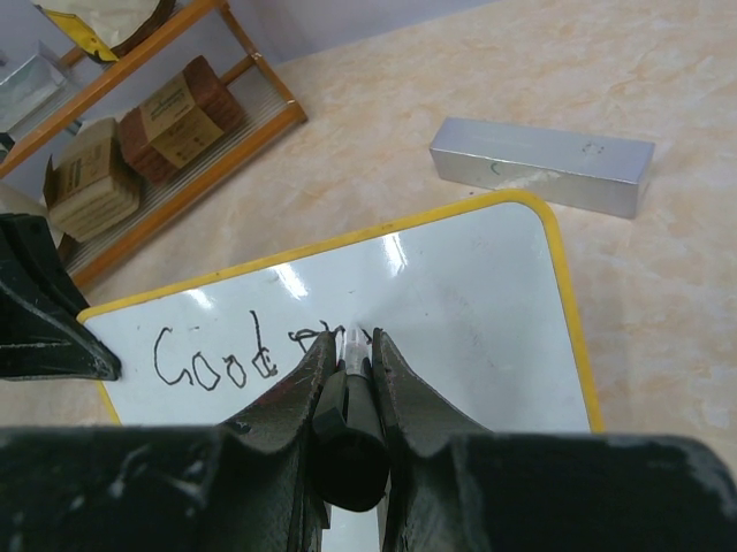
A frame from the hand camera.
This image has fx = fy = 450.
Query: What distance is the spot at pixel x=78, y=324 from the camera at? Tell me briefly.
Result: Maybe 29 centimetres.
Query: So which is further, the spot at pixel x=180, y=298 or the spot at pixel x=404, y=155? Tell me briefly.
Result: The spot at pixel x=404, y=155, I'd say.
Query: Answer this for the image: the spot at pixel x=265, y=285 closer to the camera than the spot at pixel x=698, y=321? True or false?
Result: True.
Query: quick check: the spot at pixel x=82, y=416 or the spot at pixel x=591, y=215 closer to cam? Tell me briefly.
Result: Going with the spot at pixel x=591, y=215.
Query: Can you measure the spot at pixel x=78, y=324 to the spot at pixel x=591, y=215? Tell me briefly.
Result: Roughly 38 centimetres in a straight line.
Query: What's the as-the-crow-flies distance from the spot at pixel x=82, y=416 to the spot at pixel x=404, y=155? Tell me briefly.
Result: About 44 centimetres apart.
